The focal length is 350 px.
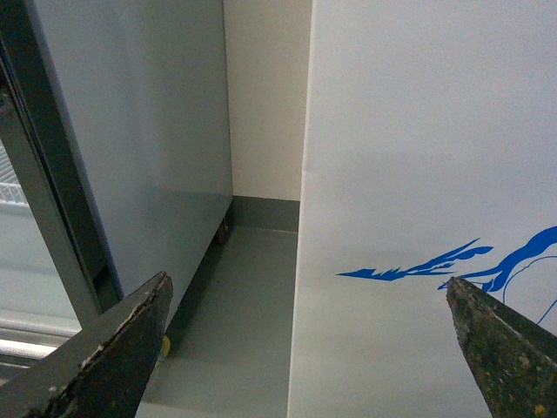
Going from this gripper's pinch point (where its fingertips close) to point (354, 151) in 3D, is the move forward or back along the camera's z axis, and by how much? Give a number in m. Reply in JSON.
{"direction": "forward", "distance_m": 0.125}

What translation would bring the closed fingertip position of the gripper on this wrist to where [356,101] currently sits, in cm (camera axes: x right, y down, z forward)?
(3.8, -8.9, 10.8)

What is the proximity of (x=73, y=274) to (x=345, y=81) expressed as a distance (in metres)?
0.356

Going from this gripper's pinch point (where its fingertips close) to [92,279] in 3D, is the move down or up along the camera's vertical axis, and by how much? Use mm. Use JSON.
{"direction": "down", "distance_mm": 54}

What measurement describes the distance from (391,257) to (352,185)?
0.073 m

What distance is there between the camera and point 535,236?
0.245 meters

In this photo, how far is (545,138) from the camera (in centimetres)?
20.8

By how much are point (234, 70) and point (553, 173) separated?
0.713 meters

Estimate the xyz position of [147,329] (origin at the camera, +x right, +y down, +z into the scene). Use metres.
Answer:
(-0.032, 0.028, 0.084)

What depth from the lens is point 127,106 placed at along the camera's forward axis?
1.378ft

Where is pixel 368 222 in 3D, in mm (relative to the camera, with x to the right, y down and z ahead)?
(66, 6, 256)

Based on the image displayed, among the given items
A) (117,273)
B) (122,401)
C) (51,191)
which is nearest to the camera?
(122,401)

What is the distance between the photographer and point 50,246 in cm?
36.6

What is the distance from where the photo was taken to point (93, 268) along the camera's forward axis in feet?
1.297

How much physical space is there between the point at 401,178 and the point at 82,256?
1.103 ft

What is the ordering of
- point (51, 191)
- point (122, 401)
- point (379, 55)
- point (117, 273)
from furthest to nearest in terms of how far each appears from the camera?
1. point (117, 273)
2. point (51, 191)
3. point (379, 55)
4. point (122, 401)

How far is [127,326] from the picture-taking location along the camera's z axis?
0.075 metres

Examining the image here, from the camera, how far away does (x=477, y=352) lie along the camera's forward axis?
0.087 metres

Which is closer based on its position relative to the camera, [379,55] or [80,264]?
[379,55]

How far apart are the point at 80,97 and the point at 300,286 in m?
0.282

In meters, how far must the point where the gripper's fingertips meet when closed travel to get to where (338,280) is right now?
0.199

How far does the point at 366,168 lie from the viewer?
0.232 meters

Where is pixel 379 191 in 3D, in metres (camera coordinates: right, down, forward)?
(0.070, -0.016, 0.241)

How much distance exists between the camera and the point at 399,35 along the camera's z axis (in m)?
0.187

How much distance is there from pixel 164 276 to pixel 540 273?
28.7 centimetres

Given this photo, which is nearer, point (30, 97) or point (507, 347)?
point (507, 347)

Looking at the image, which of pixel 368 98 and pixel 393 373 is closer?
pixel 368 98
